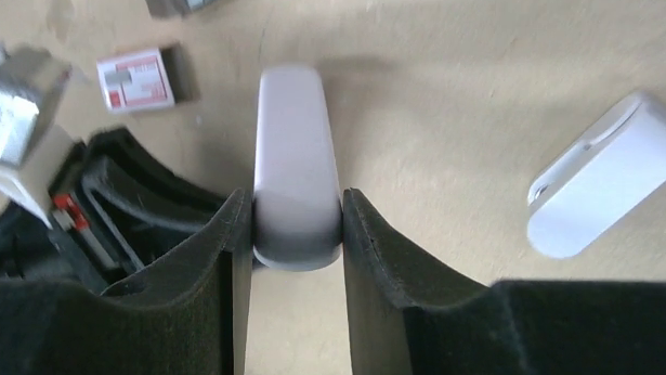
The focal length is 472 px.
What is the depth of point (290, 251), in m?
0.13
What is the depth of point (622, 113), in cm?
17.5
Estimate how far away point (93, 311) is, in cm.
3.7
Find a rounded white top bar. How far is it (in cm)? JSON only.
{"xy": [296, 164], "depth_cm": 14.8}
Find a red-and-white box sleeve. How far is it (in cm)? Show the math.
Location: (140, 80)
Endpoints: (128, 54), (141, 109)
Span in the image = √((141 - 128)² + (109 - 54)²) = 57 px
Physical span ≈ 3.6 cm
Distance = focal length × physical span / span in the image = 472 × 3.6 / 57 = 29.8 cm
